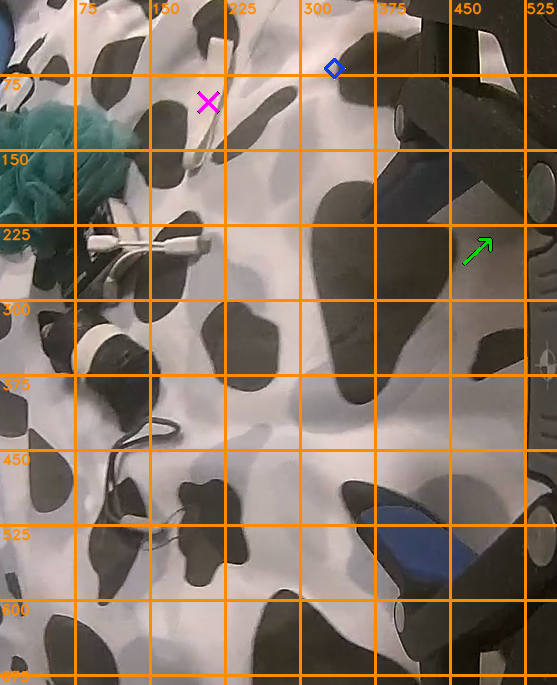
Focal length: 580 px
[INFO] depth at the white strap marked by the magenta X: 37 cm.
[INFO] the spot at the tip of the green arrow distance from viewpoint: 24 cm.
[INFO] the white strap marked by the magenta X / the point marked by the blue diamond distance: 10 cm.
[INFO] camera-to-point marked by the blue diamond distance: 31 cm.
